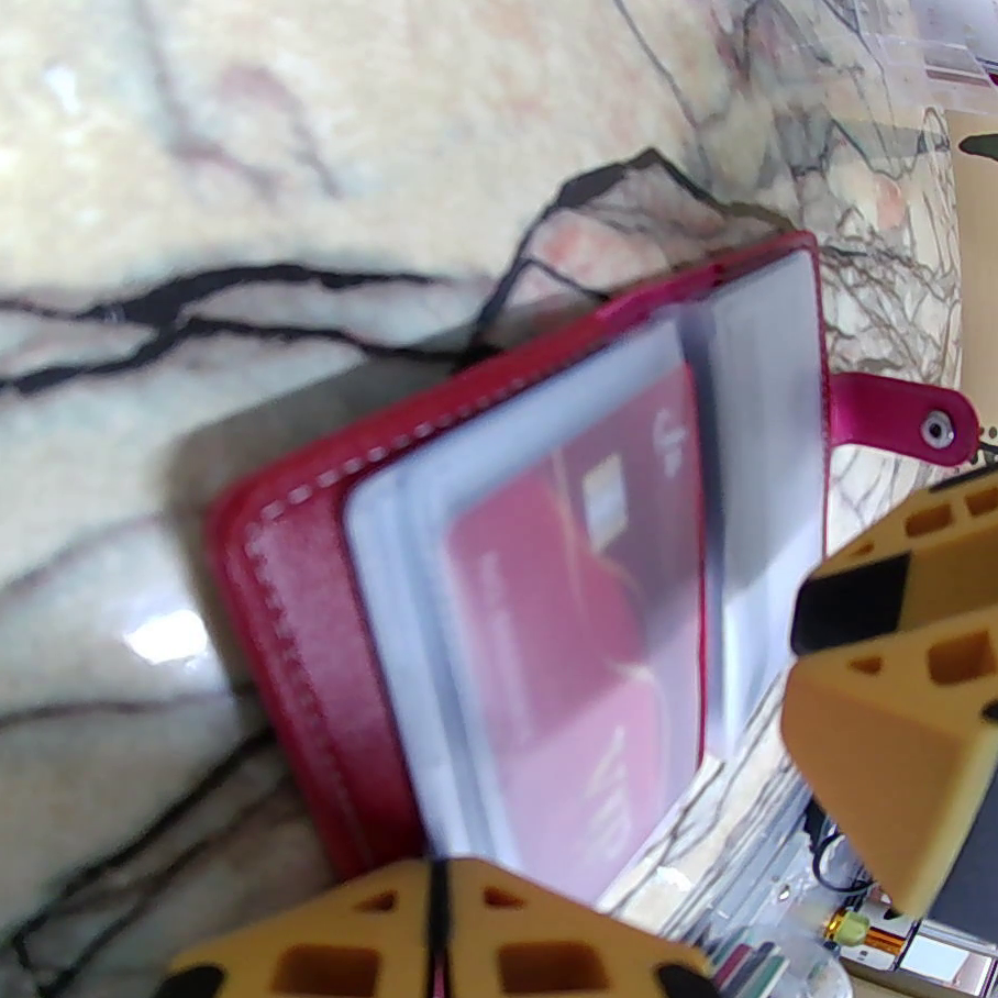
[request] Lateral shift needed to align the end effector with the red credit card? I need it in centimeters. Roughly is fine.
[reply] right by 2
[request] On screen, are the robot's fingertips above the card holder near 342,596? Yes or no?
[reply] No.
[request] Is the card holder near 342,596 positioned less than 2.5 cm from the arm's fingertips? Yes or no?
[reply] No.
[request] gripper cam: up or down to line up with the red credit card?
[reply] up
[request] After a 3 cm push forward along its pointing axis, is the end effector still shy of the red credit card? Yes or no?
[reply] No.
